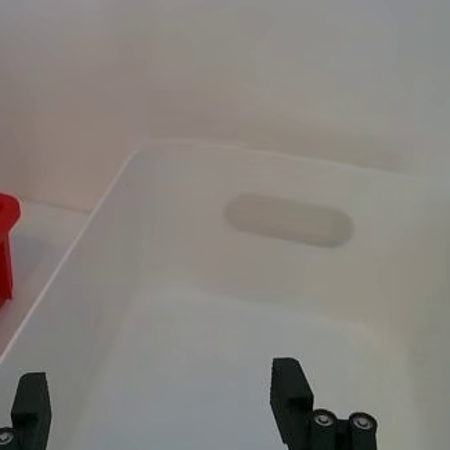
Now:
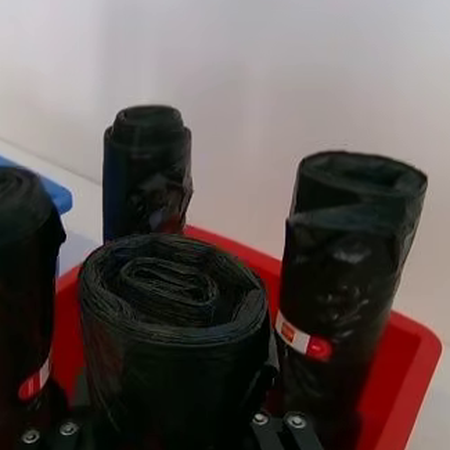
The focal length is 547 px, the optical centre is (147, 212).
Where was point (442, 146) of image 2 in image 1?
[19, 52]
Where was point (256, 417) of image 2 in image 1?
on the gripper
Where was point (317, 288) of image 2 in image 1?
out of view
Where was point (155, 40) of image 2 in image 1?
out of view
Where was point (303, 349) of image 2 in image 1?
out of view
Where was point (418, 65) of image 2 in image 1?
out of view
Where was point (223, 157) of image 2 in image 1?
out of view
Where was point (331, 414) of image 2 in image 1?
out of view
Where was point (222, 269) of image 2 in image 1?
on the gripper
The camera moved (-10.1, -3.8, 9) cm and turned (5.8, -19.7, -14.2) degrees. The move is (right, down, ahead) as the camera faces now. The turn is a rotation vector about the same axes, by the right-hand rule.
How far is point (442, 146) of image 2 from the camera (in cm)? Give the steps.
Match in image 1: (19, 52)
Lens distortion: small
Corrected for the turn = (19, 52) rotated by (-5.8, 19.7, 14.2) degrees = (244, 109)
Parallax in x = 244 - 442 = -198 px
Pixels from centre = 244 - 147 = 97 px
Depth = (focal length * move right - pixels from centre * move ahead) / parallax = (547 * (-10.1) - 97 * 9) / (-198) = (-5524.7 - 873) / (-198) = -6397.7 / (-198) = 32.3 cm
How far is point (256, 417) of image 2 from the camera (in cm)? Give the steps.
Match in image 1: it moves with the camera, so can't triangulate
Depth by eye ~ 13.7 cm
